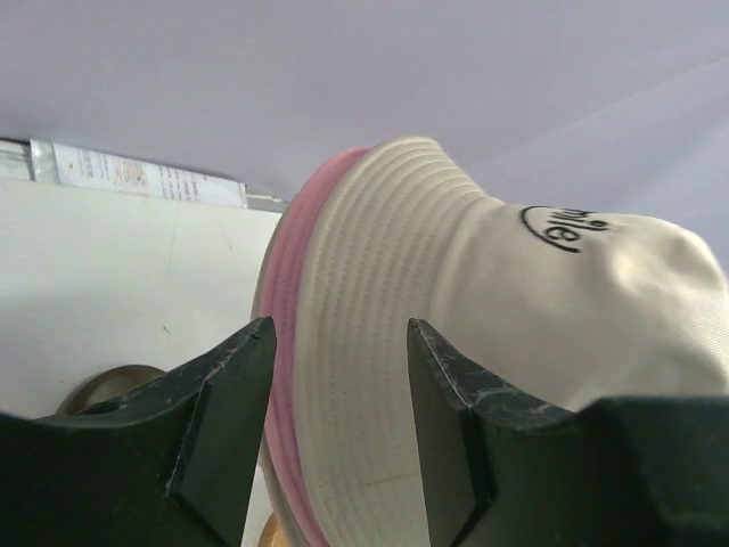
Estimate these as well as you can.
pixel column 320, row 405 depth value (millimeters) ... 198
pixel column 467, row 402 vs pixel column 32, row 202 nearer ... pixel column 467, row 402
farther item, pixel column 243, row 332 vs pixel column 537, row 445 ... pixel column 243, row 332
